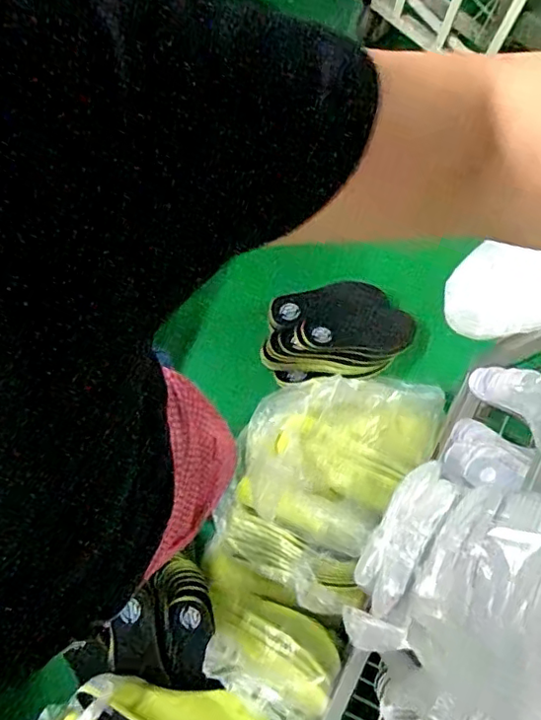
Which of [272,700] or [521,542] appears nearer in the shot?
[521,542]

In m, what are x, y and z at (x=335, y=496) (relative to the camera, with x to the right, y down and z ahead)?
(0.121, 0.257, 1.081)

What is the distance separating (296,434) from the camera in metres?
1.090

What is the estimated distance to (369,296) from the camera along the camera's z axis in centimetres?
127.7

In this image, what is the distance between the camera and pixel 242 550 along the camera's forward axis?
3.682ft

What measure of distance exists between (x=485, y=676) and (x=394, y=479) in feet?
1.914

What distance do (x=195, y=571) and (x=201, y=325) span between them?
0.531 metres

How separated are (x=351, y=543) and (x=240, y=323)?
1.778ft

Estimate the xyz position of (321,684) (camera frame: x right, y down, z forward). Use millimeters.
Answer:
(90, 572, 1015)

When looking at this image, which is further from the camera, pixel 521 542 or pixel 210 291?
pixel 210 291

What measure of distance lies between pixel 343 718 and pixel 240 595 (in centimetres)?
27.3

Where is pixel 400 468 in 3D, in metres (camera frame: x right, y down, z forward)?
(0.246, 0.207, 1.090)

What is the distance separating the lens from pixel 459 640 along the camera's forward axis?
53.4 cm

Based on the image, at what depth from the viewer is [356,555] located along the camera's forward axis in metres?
1.027

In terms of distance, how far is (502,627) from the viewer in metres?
0.510

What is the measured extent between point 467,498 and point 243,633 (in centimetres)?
47.0

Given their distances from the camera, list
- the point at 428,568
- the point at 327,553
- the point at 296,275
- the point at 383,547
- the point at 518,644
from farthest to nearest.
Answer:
the point at 296,275, the point at 327,553, the point at 383,547, the point at 428,568, the point at 518,644

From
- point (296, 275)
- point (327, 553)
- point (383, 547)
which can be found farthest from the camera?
point (296, 275)

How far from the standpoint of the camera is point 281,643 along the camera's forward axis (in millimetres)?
1029

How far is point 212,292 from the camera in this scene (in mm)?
1309

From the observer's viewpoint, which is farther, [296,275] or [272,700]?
[296,275]

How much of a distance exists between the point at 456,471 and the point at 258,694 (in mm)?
525

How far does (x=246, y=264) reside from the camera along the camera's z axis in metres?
1.309
